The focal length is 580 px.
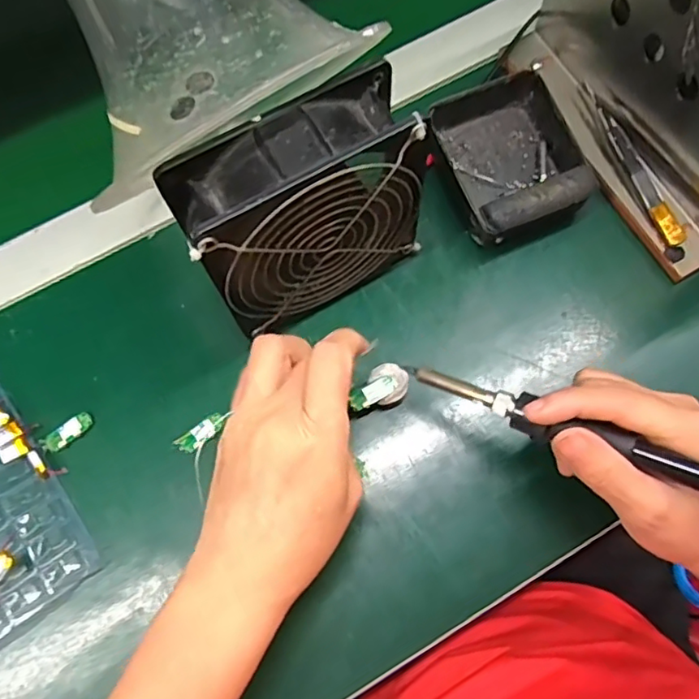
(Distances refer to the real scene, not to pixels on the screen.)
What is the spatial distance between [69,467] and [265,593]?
162mm

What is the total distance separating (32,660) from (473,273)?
0.333m

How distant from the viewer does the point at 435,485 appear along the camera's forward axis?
0.327m

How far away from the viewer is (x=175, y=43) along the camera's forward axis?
0.859 ft

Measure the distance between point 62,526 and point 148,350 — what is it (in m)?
0.112

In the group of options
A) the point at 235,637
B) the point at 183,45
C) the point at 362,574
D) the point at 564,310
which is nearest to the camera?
the point at 235,637

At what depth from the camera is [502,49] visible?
1.358ft

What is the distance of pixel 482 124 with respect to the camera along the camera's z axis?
398 mm

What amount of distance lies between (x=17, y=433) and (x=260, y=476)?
0.178 meters

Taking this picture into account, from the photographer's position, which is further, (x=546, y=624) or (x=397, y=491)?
(x=546, y=624)

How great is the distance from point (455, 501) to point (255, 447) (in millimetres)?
133

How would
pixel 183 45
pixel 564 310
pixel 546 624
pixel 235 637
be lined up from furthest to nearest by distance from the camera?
pixel 546 624
pixel 564 310
pixel 183 45
pixel 235 637

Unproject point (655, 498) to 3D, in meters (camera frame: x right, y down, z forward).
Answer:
(0.137, 0.066, 0.250)

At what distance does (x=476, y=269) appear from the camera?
1.211ft

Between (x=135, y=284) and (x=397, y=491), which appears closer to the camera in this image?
(x=397, y=491)

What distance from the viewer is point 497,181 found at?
15.20 inches

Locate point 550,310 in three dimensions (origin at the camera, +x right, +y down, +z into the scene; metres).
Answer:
(0.126, -0.024, 0.360)

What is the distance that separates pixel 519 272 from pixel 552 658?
0.254 meters

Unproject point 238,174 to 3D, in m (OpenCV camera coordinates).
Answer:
(-0.049, -0.077, 0.267)

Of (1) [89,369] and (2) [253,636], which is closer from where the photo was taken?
(2) [253,636]

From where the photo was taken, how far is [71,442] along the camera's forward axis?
34.2 centimetres

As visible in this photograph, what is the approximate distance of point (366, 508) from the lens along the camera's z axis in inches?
12.74

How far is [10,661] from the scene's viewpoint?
30.6 centimetres
